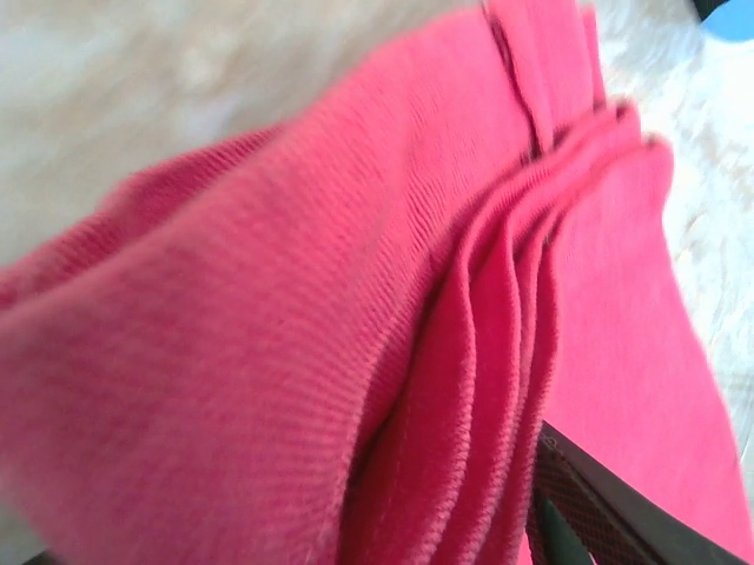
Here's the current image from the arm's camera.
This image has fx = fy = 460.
Measure the gap from the fingertips to the cloth at column 394, row 305. Write numbers in words. Answer: Three centimetres.
